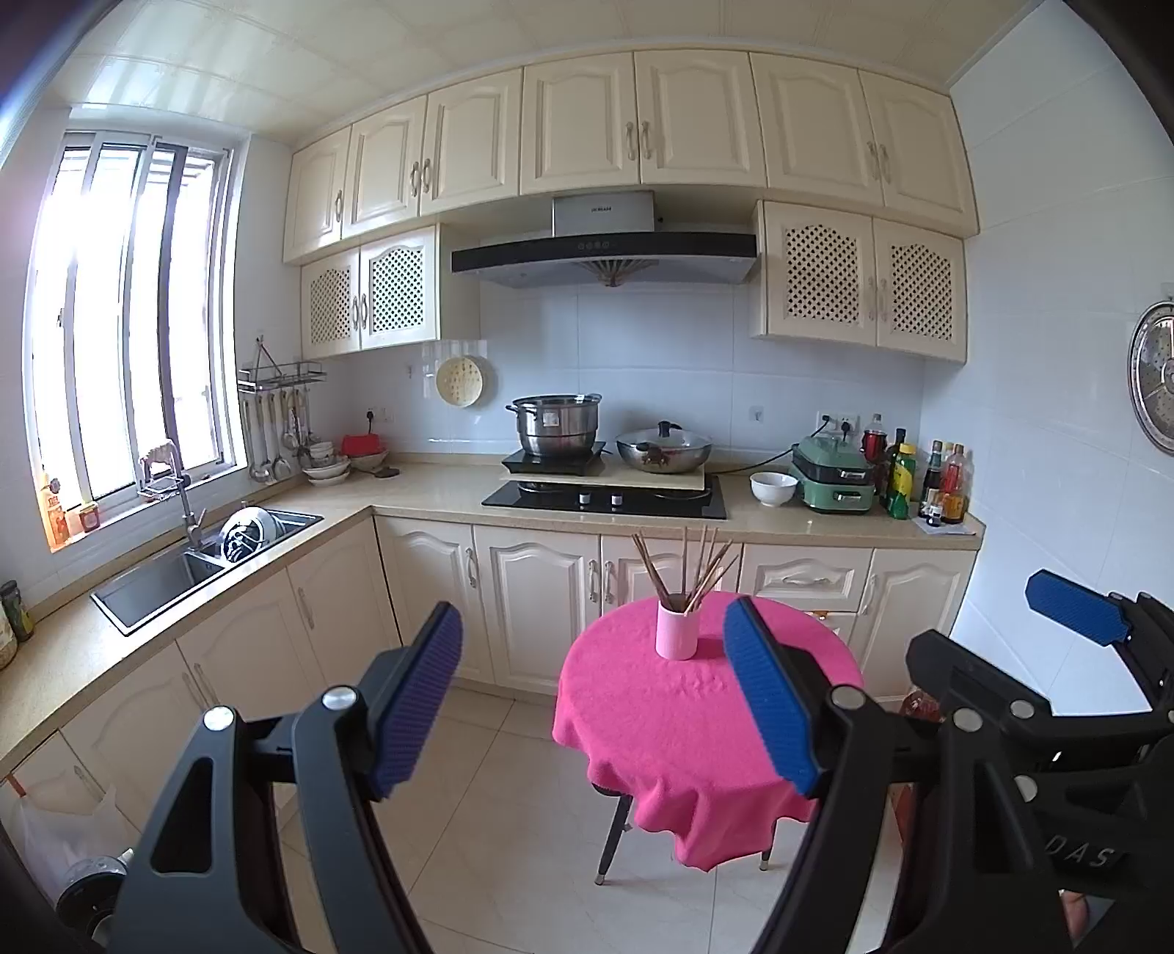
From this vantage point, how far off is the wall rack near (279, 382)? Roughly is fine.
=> 1.5 metres.
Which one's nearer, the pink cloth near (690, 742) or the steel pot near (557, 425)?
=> The pink cloth.
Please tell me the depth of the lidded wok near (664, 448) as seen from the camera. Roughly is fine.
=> 1.3 metres.
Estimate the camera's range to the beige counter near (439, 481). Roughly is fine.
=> 1.7 metres.
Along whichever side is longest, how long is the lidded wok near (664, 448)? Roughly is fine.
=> 0.3 metres.
